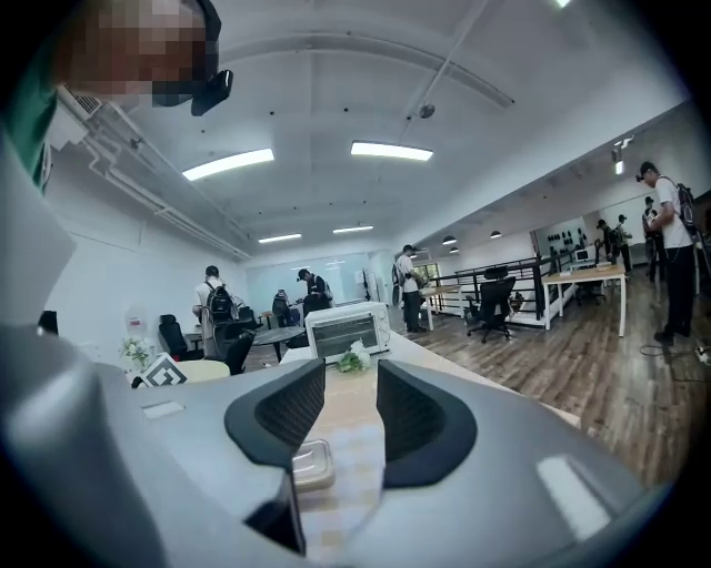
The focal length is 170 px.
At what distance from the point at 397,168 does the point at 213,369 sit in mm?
4663

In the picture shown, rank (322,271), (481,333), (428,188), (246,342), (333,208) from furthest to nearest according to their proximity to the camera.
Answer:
(322,271)
(333,208)
(428,188)
(481,333)
(246,342)

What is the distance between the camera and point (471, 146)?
2.309 metres

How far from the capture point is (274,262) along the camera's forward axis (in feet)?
17.823

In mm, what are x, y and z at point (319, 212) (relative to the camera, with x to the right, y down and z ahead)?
(-991, -2130, 5176)

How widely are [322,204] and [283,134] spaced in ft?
8.711

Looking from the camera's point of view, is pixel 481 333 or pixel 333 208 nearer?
pixel 481 333

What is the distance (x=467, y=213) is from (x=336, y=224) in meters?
4.137

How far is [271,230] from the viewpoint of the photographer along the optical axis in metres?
5.149

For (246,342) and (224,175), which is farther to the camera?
(224,175)

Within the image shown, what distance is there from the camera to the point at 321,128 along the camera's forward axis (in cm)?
217.1

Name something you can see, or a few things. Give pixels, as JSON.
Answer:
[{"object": "pan", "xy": [311, 465]}]

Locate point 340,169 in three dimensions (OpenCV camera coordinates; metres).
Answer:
(-0.210, -2.431, 3.347)

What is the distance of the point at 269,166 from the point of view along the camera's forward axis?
2.784 m

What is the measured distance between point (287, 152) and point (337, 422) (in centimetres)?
363.8

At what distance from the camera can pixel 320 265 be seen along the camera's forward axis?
5686 millimetres

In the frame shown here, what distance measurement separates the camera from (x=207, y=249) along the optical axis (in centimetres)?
368.3

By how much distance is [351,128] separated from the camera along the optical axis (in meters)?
2.263
